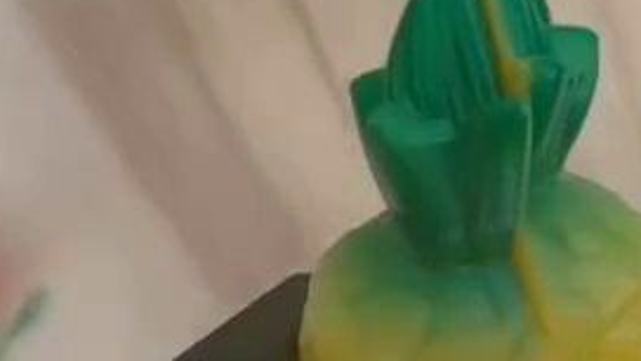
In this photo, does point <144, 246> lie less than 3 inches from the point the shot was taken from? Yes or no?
No.

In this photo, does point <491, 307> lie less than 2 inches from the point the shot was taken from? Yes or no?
No.

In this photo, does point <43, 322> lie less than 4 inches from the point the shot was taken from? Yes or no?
No.

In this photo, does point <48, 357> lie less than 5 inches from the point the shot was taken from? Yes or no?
No.

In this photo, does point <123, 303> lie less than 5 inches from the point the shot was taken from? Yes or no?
No.

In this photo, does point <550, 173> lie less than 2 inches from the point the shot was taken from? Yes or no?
No.

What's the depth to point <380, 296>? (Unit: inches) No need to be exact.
3 inches.

